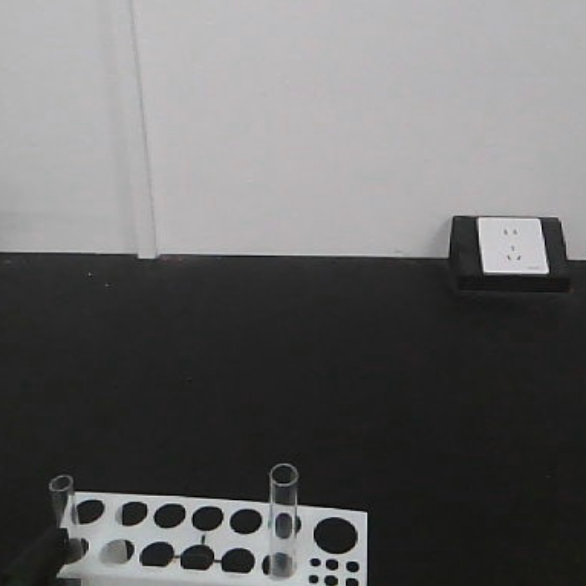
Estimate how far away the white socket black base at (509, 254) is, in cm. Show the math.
Physical size ≈ 10.4 cm
Edge pixels: (509, 216), (509, 291)
Size in the image = 291 - 216 = 75 px
Focal length ≈ 750 px
Distance from the camera = focal length × physical size / size in the image = 750 × 10.4 / 75 = 104.0 cm
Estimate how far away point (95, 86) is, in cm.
99.0
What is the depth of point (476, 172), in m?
1.020
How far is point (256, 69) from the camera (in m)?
0.979
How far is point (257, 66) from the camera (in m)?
0.974
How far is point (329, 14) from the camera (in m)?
0.944
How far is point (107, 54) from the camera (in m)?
0.973
